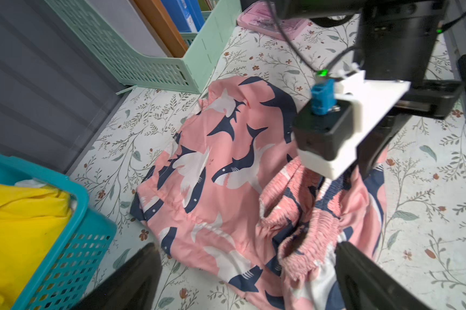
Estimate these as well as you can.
Pulling the basket near (56, 285) to centre it in the picture: is the trailing edge its right or left side? -> Left
As a diptych made by cutting this image in two, which panel shows the part of the yellow cloth near (38, 226), right or left? -> Left
